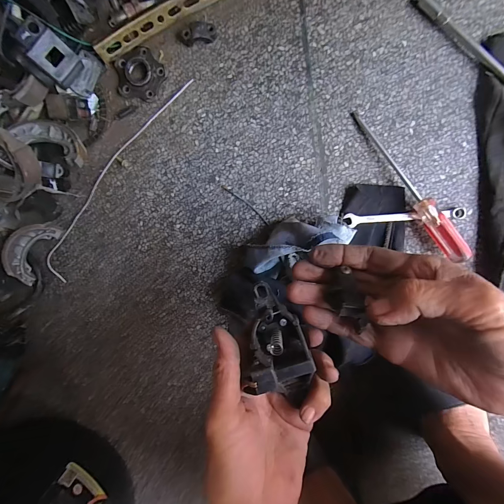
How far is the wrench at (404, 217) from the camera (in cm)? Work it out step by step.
Edge pixels: (341, 221), (466, 214)
True span parallel to the image plane ≈ 16.8 cm
Apparent span = sqrt((466 - 341)^2 + (221 - 214)^2) = 125 px
Focal length ≈ 270 px
Distance from the camera = focal length * true span / apparent span = 270 * 16.8 / 125 = 36.3 cm
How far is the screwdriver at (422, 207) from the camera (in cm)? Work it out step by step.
Edge pixels: (350, 112), (472, 256)
True span parallel to the image plane ≈ 23.9 cm
Apparent span = sqrt((472 - 350)^2 + (256 - 112)^2) = 189 px
Distance from the camera = focal length * true span / apparent span = 270 * 23.9 / 189 = 34.1 cm
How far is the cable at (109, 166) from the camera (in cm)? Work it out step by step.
Edge pixels: (191, 78), (62, 281)
True span parallel to the image plane ≈ 34.2 cm
Apparent span = sqrt((191 - 62)^2 + (281 - 78)^2) = 241 px
Distance from the camera = focal length * true span / apparent span = 270 * 34.2 / 241 = 38.3 cm
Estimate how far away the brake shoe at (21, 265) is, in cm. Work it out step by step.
Edge pixels: (50, 223), (17, 280)
True span parallel to the image plane ≈ 9.5 cm
Apparent span = sqrt((50 - 17)^2 + (280 - 223)^2) = 66 px
Distance from the camera = focal length * true span / apparent span = 270 * 9.5 / 66 = 38.9 cm
